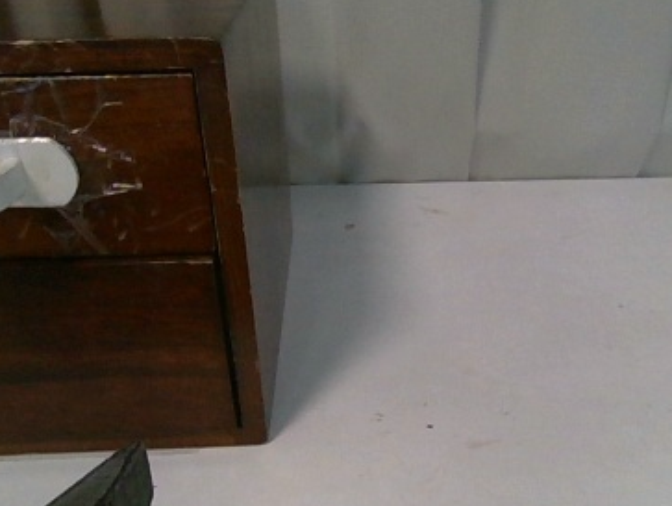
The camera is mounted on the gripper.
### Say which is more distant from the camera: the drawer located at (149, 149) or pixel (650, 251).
pixel (650, 251)

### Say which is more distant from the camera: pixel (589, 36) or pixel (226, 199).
pixel (589, 36)

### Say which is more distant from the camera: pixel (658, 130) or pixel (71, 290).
pixel (658, 130)

